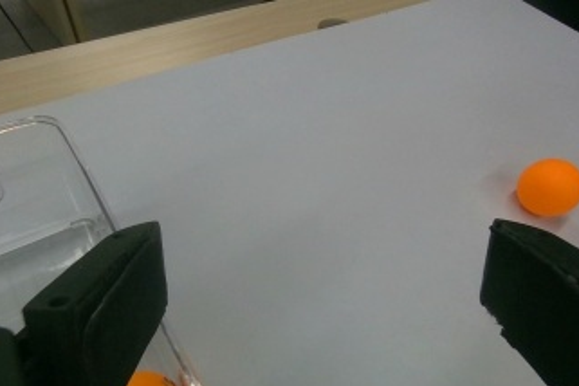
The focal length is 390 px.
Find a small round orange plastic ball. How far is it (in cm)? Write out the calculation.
Location: (551, 181)
Opposite edges: (551, 159), (551, 215)
Apparent span = 215 - 159 = 56 px
Actual span: about 3.8 cm
Distance = focal length * actual span / apparent span = 390 * 3.8 / 56 = 26.5 cm
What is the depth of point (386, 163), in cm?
29.5
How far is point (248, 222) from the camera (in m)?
0.25
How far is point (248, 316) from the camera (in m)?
0.21
